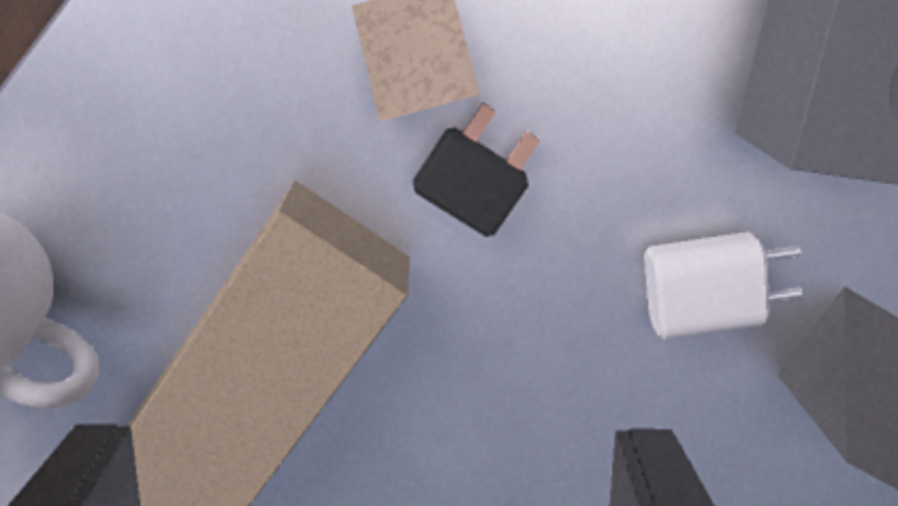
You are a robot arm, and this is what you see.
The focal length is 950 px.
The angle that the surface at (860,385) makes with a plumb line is 34 degrees.
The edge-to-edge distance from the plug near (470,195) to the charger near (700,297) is 60 millimeters.
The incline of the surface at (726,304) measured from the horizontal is 0 degrees.
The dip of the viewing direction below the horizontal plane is 71 degrees.
